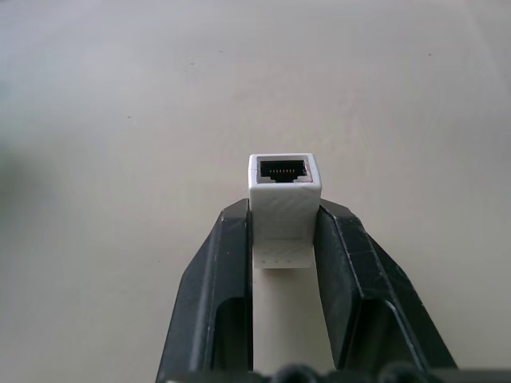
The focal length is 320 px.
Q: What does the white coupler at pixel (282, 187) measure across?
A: 0.019 meters
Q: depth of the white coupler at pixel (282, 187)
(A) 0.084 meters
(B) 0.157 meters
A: A
